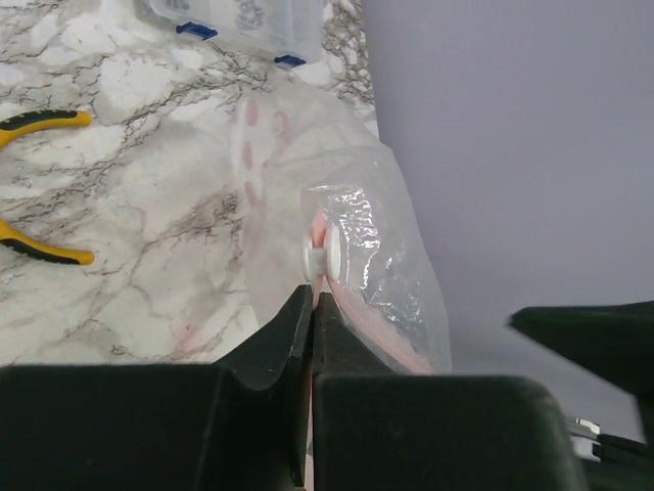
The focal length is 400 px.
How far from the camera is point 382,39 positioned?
2.016 feet

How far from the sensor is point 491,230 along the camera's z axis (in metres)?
0.64

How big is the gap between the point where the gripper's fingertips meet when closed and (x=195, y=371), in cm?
11.6

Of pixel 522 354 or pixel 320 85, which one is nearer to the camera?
pixel 320 85

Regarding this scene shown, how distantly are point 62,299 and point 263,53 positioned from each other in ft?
1.00

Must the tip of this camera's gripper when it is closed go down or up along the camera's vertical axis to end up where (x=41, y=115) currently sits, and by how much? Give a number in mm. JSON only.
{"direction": "up", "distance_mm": 112}

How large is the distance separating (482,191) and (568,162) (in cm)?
12.4

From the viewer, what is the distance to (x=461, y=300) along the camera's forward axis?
725mm

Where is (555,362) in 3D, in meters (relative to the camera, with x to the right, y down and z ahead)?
(0.379, 0.188, 0.665)

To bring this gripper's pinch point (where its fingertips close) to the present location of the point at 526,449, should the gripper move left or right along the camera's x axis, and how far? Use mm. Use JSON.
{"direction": "right", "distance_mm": 21}

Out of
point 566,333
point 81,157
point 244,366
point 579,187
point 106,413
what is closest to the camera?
point 106,413

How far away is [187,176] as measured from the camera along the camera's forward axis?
383 millimetres

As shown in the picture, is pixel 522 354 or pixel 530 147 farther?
pixel 522 354

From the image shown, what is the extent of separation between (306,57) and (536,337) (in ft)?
1.24

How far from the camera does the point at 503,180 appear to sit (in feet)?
1.98

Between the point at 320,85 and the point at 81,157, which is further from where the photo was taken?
the point at 320,85

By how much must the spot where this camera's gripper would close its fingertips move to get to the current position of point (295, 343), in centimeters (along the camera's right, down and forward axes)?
(-0.1, 0.3, -5.7)

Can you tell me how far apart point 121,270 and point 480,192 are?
51.8 cm

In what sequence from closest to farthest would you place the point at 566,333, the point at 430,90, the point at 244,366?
the point at 244,366
the point at 566,333
the point at 430,90

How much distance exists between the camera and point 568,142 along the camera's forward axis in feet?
1.75

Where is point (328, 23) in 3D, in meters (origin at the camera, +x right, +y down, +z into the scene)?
(-0.002, -0.302, 0.528)

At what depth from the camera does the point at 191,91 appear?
1.243 feet

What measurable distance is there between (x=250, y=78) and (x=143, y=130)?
0.14 metres

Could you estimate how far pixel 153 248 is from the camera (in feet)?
1.18

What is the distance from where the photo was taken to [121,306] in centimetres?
34.1

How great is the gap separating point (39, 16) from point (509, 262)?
0.64 m

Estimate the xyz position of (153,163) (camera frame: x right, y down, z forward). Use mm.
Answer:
(-157, -78, 355)
